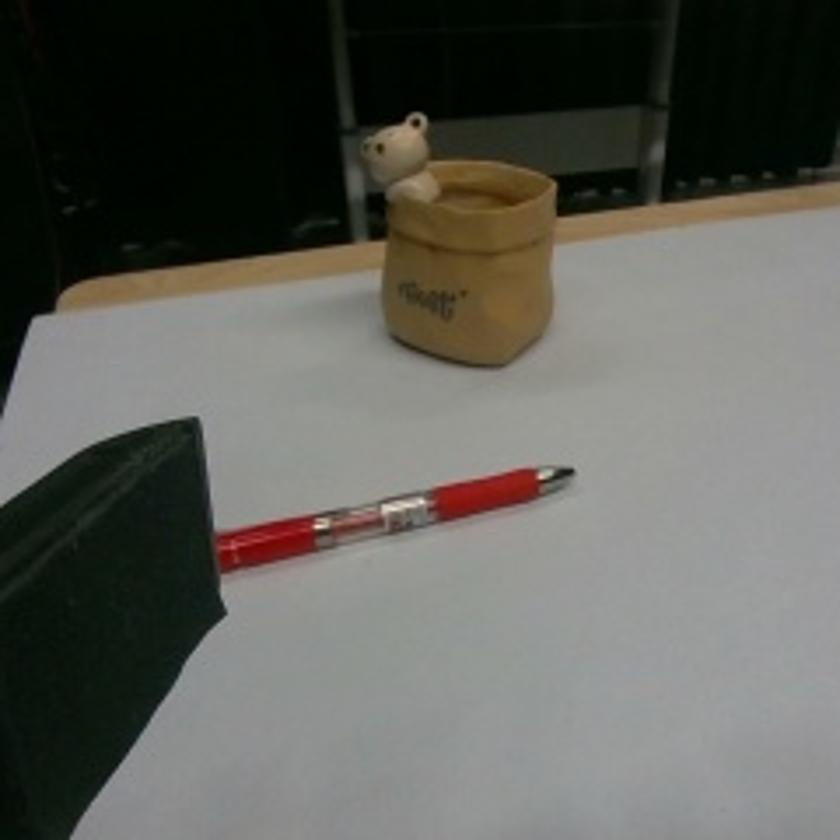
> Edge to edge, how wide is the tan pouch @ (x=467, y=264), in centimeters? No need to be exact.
8 cm
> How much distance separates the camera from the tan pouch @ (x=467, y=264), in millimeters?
334 mm
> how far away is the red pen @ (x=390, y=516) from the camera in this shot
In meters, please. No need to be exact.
0.27 m
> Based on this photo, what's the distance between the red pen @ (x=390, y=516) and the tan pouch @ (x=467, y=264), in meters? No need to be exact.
0.12 m
